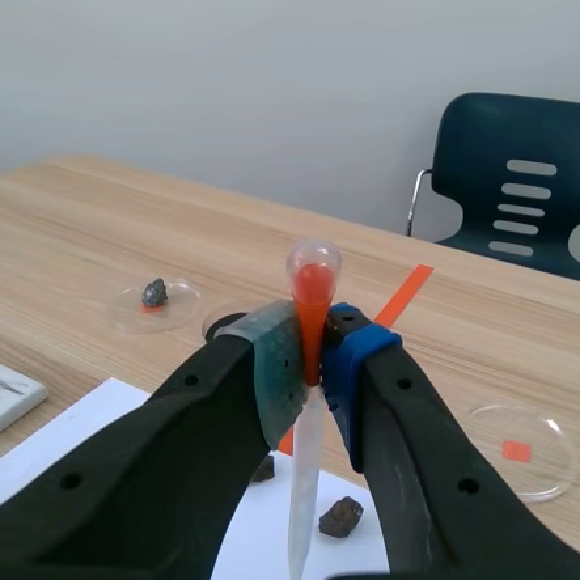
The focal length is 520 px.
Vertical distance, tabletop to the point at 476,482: 10.1 inches
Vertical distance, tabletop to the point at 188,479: 9.6 inches
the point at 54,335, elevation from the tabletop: 0.0 inches
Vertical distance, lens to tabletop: 12.2 inches
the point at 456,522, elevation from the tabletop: 10.1 inches
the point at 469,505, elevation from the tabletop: 10.1 inches
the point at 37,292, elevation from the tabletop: 0.0 inches
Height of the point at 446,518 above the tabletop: 10.1 inches
